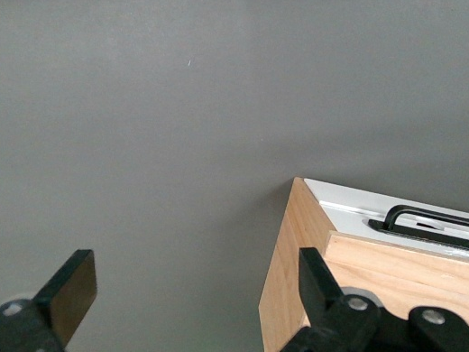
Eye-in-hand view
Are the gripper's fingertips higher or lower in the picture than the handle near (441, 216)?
In the picture, the gripper's fingertips appear lower than the handle near (441, 216).
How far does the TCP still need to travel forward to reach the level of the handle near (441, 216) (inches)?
Roughly 10.2 in.
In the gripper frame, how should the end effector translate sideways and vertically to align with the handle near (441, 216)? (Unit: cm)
Go 28.2 cm to the right and 5.5 cm down.
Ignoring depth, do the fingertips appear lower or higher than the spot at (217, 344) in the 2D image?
The fingertips are higher in the 2D image.
